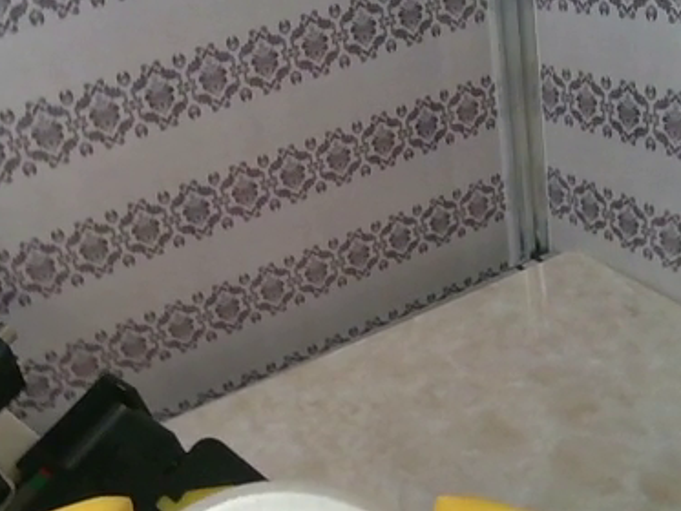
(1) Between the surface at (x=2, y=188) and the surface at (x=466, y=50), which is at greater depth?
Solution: The surface at (x=466, y=50) is farther.
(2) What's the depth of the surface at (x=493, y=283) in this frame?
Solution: Estimated at 924 mm.
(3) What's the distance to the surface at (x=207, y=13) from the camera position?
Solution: I'd say 719 mm.
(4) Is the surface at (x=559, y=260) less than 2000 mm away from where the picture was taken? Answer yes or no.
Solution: yes
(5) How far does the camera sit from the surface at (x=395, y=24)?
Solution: It's roughly 816 mm from the lens.
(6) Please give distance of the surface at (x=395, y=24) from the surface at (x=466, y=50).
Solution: Estimated: 104 mm.
